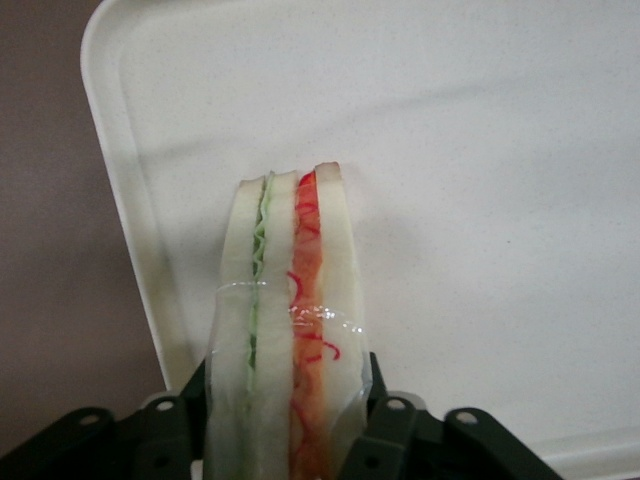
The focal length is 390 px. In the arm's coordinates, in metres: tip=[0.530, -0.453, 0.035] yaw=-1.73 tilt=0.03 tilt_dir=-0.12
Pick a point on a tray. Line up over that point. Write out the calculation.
Tray: at (478, 122)
Spot straight below the gripper: (294, 369)
Error right in the image ≈ 0.084 m
Error up in the image ≈ 0.105 m
Image right, in the arm's axes = (cos(yaw), sin(yaw)) = (cos(-1.73), sin(-1.73)) = (-0.159, -0.987)
Image up, in the arm's axes = (-sin(yaw), cos(yaw)) = (0.987, -0.159)
Move = error right · image right + error up · image up = 0.084 · (-0.159, -0.987) + 0.105 · (0.987, -0.159) = (0.090, -0.100) m
New position = tip + move = (0.530, -0.453) + (0.090, -0.100) = (0.620, -0.553) m
Distance to move = √(0.090² + (-0.100)²) = 0.135 m
Already lined up (within 0.02 m)? 0.135 ≥ 0.02, so no
